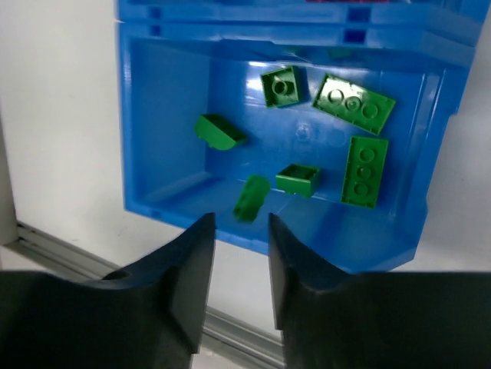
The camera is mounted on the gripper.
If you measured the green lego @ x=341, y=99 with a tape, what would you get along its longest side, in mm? 63 mm or so.
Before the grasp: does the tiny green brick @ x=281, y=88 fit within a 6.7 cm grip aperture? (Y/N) Y
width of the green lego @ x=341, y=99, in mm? Something like 30 mm.
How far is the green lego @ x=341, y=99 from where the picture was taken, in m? It's 0.262 m away.
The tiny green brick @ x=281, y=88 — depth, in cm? Close to 28.0 cm.
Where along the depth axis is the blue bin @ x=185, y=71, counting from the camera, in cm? Somewhere near 27.9 cm.
